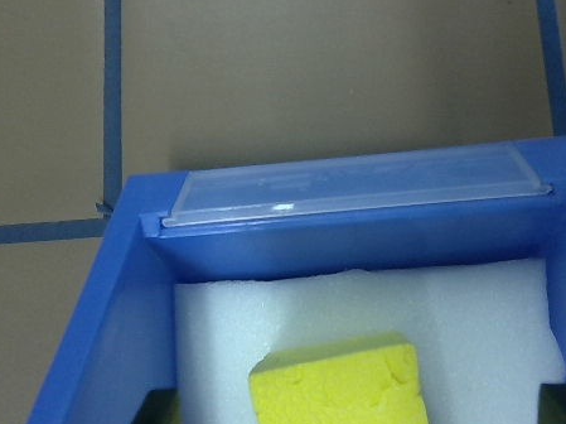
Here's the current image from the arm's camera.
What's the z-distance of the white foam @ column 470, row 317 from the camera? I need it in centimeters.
25.2 cm
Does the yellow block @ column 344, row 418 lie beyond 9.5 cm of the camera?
Yes
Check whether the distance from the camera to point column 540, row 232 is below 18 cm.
No
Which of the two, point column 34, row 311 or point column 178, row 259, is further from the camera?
Point column 34, row 311
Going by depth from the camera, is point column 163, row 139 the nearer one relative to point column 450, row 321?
No
